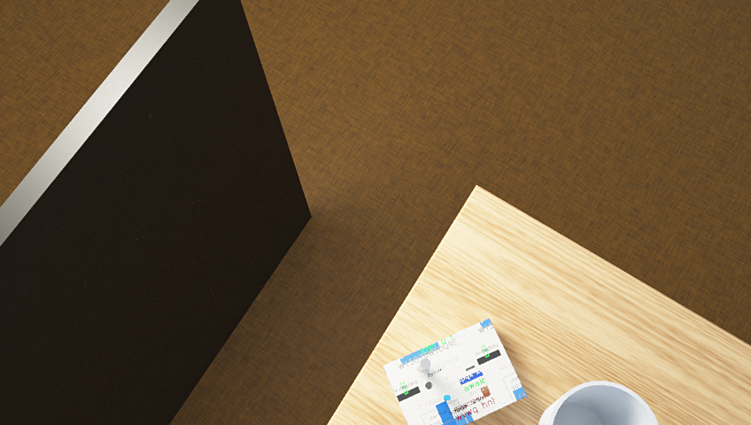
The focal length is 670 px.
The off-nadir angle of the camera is 16 deg.
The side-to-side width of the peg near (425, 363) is 0.9cm.
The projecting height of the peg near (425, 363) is 5.2cm.
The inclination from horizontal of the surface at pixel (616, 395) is 81 deg.
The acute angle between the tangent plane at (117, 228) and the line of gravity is 0 deg.
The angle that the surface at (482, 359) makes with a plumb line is 90 deg.
